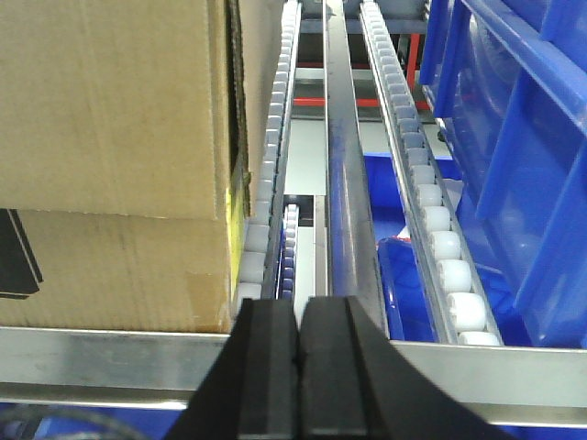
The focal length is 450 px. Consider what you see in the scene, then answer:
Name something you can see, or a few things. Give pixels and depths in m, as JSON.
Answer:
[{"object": "sloping rollers", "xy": [430, 229], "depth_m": 0.432}]

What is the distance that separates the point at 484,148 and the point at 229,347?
39.3cm

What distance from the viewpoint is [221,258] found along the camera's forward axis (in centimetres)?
26.0

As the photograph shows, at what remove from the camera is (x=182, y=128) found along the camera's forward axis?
19.6 centimetres

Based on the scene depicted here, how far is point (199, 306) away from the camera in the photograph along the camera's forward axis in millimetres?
285

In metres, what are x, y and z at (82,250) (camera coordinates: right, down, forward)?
(-0.117, 0.026, 0.255)

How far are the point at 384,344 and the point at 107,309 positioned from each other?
0.791 feet

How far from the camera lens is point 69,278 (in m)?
0.270

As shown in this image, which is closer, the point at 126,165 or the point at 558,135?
the point at 126,165

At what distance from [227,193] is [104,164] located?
0.193ft

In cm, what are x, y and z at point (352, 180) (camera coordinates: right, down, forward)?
(5.7, -2.3, 43.3)

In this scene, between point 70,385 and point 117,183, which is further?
point 70,385

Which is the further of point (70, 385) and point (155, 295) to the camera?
point (70, 385)

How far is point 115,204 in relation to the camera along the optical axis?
0.222 meters

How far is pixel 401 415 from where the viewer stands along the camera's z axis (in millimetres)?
66

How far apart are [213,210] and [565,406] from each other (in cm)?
26.8

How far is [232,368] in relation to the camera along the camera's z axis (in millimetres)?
84

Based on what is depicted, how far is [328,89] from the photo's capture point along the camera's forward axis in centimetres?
61.0
